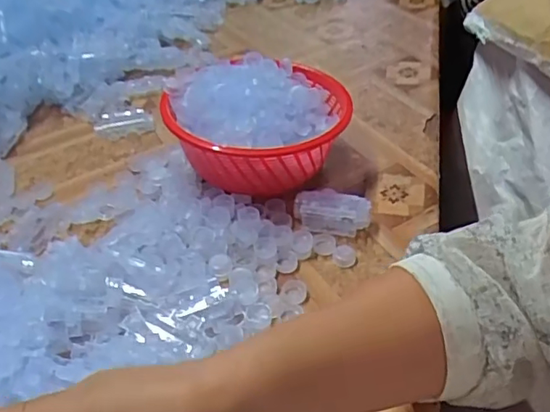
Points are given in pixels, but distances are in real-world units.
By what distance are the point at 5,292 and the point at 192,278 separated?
5.53 inches

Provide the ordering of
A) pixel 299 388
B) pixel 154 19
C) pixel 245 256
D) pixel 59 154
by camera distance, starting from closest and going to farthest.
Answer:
pixel 299 388
pixel 245 256
pixel 59 154
pixel 154 19

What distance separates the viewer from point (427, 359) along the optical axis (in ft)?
0.967

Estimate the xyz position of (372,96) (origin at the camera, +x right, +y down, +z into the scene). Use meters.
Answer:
(0.122, -0.136, 0.702)

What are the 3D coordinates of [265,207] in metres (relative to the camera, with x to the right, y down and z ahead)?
(-0.009, 0.001, 0.536)

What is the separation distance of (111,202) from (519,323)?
0.400 meters

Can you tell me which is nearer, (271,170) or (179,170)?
(271,170)

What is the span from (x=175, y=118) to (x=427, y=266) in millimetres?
301

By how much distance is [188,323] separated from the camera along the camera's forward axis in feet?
1.365

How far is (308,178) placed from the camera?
56.0 centimetres

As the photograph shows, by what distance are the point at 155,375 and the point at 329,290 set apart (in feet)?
0.836

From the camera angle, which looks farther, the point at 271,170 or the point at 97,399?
the point at 271,170

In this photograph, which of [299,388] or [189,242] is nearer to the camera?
[299,388]

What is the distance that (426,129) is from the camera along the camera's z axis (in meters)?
0.645

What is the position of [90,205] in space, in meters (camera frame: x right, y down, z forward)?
(-0.183, 0.000, 0.557)

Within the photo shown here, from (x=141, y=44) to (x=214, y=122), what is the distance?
1.103ft

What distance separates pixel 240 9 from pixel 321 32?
0.173m

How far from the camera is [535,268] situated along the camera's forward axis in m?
0.303

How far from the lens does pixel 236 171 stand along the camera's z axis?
1.702 ft

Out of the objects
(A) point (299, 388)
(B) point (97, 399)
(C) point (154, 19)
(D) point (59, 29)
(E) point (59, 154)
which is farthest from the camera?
(C) point (154, 19)

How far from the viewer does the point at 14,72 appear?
70.3 centimetres

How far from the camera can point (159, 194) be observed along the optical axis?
0.552m

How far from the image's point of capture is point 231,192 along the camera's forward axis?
1.812 ft
